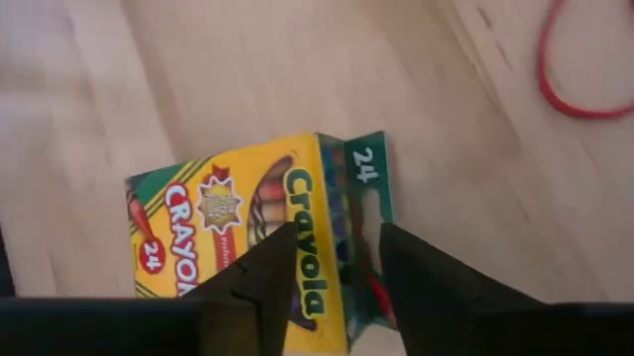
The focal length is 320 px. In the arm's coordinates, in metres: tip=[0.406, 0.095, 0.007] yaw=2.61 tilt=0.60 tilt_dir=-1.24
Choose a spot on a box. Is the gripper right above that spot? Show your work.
Box: at (210, 203)
Going straight down, the gripper lands at: (345, 234)
Offset right in the picture ~ -0.050 m
Offset up in the picture ~ 0.010 m
Picture right, in the arm's axes = (cos(yaw), sin(yaw)) = (cos(2.61), sin(2.61)) = (-0.862, 0.507)
Picture up, in the arm's axes = (-sin(yaw), cos(yaw)) = (-0.507, -0.862)
Move = offset right * picture right + offset up * picture up = -0.050 * (-0.862, 0.507) + 0.010 * (-0.507, -0.862) = (0.038, -0.034) m
Goal = tip + move = (0.406, 0.095) + (0.038, -0.034) = (0.444, 0.061) m
Distance to move = sqrt(0.038**2 + (-0.034)**2) = 0.051 m
Lined up (within 0.02 m)? 0.051 >= 0.02, so no
